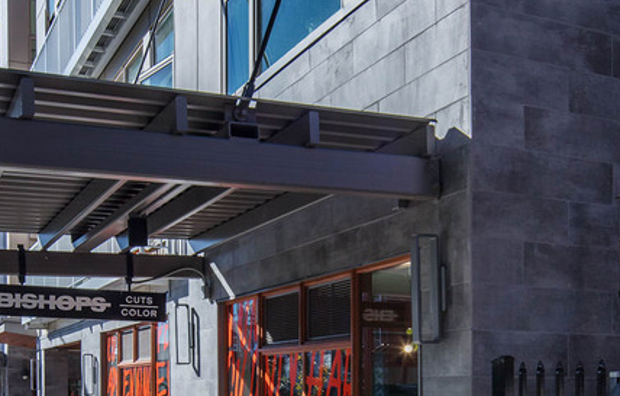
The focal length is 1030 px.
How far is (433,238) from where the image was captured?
7089mm

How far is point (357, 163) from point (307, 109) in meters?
0.55

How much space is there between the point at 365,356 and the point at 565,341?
6.31 feet

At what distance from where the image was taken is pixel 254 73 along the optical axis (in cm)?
691

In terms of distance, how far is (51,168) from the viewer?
6311mm

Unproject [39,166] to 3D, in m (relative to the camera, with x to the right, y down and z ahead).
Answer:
(-1.67, -0.20, 6.29)

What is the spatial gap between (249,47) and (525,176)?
187 inches

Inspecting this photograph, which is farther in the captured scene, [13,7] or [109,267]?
[13,7]

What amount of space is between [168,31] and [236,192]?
5.88 metres

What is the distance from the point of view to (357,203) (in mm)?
8309

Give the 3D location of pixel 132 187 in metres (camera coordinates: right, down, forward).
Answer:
(-1.57, -0.09, 9.00)

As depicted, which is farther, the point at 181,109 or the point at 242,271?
the point at 242,271

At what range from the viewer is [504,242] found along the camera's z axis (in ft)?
22.6

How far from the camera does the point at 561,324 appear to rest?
7012mm

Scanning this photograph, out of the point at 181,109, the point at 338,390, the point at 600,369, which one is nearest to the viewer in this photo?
the point at 600,369

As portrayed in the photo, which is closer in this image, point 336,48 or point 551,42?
point 551,42

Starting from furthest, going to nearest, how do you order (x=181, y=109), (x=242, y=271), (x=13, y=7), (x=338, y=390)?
(x=13, y=7) → (x=242, y=271) → (x=338, y=390) → (x=181, y=109)

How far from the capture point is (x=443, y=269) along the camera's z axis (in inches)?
276

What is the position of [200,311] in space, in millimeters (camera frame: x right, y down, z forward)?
(-1314, 1357, 12283)

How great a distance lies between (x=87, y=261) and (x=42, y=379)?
48.4 feet

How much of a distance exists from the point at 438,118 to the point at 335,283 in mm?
2264

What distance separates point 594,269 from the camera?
7.20 m

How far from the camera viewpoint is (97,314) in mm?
10553
